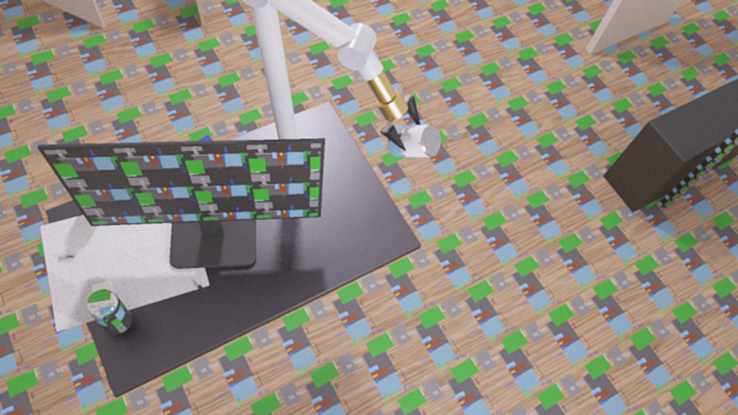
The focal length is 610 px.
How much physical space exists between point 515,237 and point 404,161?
595mm

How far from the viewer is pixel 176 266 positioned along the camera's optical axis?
5.126 ft

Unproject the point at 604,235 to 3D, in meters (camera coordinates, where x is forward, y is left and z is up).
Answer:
(2.695, -1.035, -0.121)

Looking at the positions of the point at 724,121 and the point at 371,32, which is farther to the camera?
the point at 724,121

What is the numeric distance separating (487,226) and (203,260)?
143.4 cm

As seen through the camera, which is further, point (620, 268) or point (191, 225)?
point (620, 268)

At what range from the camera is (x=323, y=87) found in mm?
2931

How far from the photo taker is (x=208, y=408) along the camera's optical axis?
220.0 centimetres

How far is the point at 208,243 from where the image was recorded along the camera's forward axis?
5.251ft

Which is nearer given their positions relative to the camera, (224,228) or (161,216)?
(161,216)

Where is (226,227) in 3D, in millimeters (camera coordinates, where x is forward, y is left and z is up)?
(1626, 377, -54)

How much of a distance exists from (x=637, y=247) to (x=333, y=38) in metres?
1.966

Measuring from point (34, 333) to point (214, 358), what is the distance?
26.33 inches

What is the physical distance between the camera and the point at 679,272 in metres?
2.642

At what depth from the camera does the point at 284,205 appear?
148.7 centimetres

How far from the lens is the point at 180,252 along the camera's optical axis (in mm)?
1581

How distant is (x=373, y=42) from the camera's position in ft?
4.260
